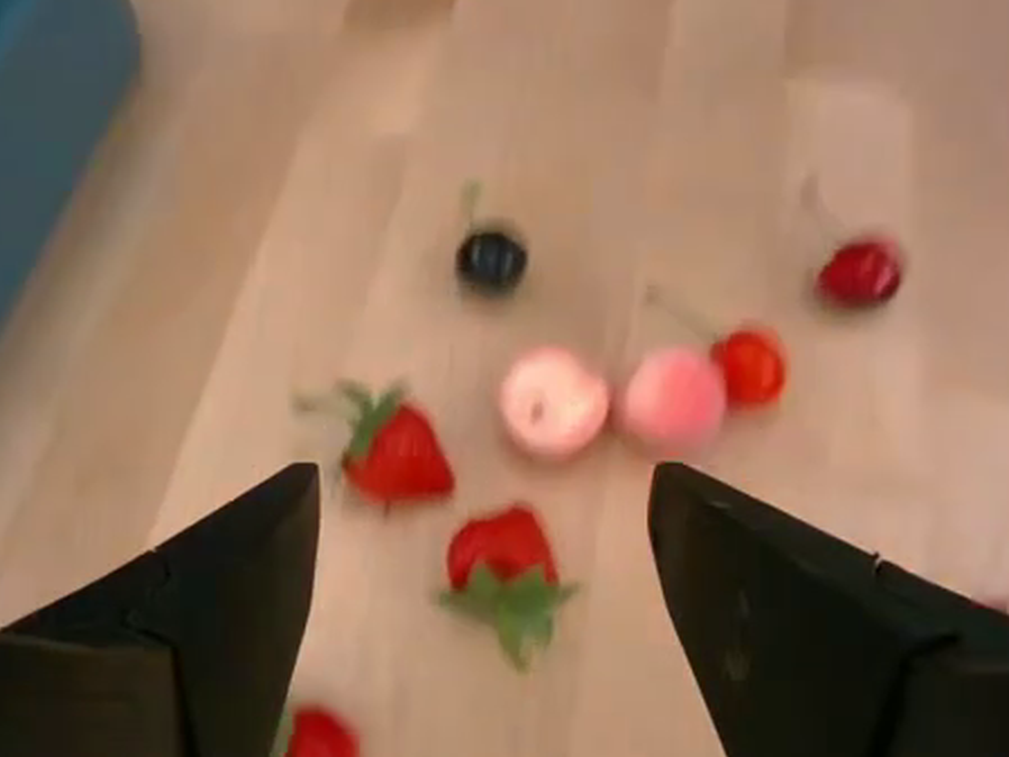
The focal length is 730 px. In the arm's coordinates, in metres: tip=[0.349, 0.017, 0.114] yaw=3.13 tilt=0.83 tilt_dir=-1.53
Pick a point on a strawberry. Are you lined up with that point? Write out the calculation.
Strawberry: at (508, 591)
Where the gripper would land if lowered vertically: (464, 613)
Offset right in the image ≈ 0.013 m
Offset up in the image ≈ 0.003 m
Image right, in the arm's axes = (cos(yaw), sin(yaw)) = (cos(3.13), sin(3.13)) = (-1.000, 0.012)
Image up, in the arm's axes = (-sin(yaw), cos(yaw)) = (-0.012, -1.000)
Move = offset right × image right + offset up × image up = 0.013 × (-1.000, 0.012) + 0.003 × (-0.012, -1.000) = (-0.013, -0.003) m
New position = tip + move = (0.349, 0.017) + (-0.013, -0.003) = (0.336, 0.014) m
Length of the move = √((-0.013)² + (-0.003)²) = 0.013 m
Lined up (within 0.02 m)? 0.013 < 0.02, so yes
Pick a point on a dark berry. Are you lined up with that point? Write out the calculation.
Dark berry: at (493, 252)
Where the gripper would land if lowered vertically: (464, 613)
Offset right in the image ≈ 0.016 m
Offset up in the image ≈ 0.116 m
Image right, in the arm's axes = (cos(yaw), sin(yaw)) = (cos(3.13), sin(3.13)) = (-1.000, 0.012)
Image up, in the arm's axes = (-sin(yaw), cos(yaw)) = (-0.012, -1.000)
Move = offset right × image right + offset up × image up = 0.016 × (-1.000, 0.012) + 0.116 × (-0.012, -1.000) = (-0.017, -0.116) m
New position = tip + move = (0.349, 0.017) + (-0.017, -0.116) = (0.332, -0.099) m
Length of the move = √((-0.017)² + (-0.116)²) = 0.117 m
Lined up (within 0.02 m)? 0.117 ≥ 0.02, so no
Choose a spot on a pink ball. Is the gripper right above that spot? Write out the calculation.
Pink ball: at (673, 403)
Where the gripper would land if lowered vertically: (464, 613)
Offset right in the image ≈ 0.063 m
Offset up in the image ≈ 0.056 m
Image right, in the arm's axes = (cos(yaw), sin(yaw)) = (cos(3.13), sin(3.13)) = (-1.000, 0.012)
Image up, in the arm's axes = (-sin(yaw), cos(yaw)) = (-0.012, -1.000)
Move = offset right × image right + offset up × image up = 0.063 × (-1.000, 0.012) + 0.056 × (-0.012, -1.000) = (-0.064, -0.055) m
New position = tip + move = (0.349, 0.017) + (-0.064, -0.055) = (0.285, -0.038) m
Length of the move = √((-0.064)² + (-0.055)²) = 0.084 m
Lined up (within 0.02 m)? 0.084 ≥ 0.02, so no
